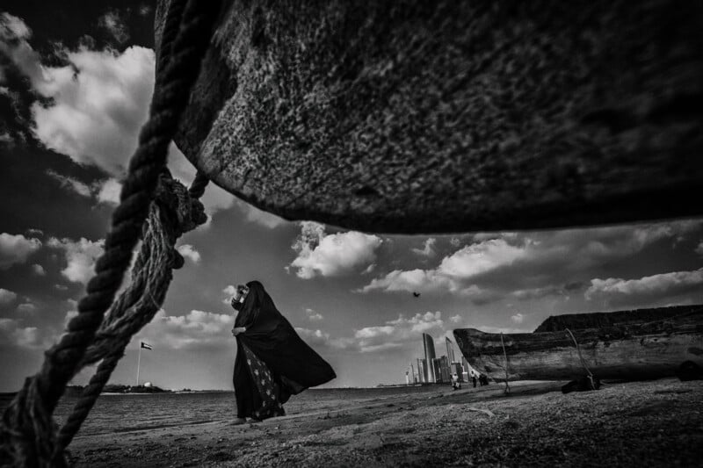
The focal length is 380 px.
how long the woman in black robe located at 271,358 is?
About 160 cm
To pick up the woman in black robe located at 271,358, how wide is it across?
About 96 cm
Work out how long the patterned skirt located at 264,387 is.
About 89 cm
